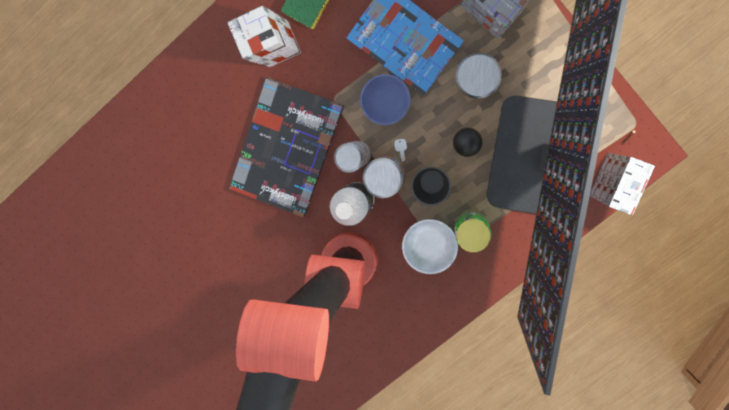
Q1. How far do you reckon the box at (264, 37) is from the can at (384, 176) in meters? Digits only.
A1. 0.33

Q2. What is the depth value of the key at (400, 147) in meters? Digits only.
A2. 1.36

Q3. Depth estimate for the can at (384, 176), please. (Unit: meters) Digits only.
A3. 1.26

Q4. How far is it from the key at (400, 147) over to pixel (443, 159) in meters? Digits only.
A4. 0.09

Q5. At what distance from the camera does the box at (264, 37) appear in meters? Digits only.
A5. 1.18

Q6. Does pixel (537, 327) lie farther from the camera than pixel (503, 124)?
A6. No

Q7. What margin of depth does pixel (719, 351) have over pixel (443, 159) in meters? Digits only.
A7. 0.66

